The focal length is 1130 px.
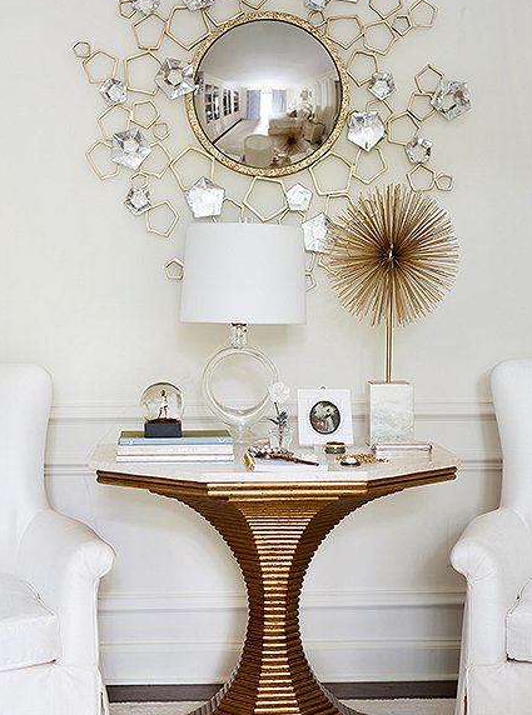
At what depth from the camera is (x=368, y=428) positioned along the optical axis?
289 cm

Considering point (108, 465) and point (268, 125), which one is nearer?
point (108, 465)

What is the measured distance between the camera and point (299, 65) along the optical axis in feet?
10.3

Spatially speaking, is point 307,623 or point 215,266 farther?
point 307,623

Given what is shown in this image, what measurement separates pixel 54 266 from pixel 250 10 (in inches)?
35.9

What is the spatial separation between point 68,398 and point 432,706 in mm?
1332

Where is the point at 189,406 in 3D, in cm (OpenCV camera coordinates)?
(-22, 14, 320)

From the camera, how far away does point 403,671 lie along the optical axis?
128 inches

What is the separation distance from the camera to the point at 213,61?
124 inches

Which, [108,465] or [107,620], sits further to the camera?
[107,620]

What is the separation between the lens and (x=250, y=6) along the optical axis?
3.18m

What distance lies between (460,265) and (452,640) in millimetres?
1090

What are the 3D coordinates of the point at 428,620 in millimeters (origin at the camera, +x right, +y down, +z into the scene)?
(473, 766, 3249)

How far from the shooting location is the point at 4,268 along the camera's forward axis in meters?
3.21

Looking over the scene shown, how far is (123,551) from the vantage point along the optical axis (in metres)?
3.23

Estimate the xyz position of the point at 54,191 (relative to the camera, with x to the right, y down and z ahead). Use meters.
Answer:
(-0.60, -0.47, 3.21)

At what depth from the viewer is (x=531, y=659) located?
244 cm

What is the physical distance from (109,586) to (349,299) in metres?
1.07

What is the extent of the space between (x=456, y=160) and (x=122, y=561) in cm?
150

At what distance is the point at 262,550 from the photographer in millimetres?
2624

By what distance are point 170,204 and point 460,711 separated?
5.21 ft
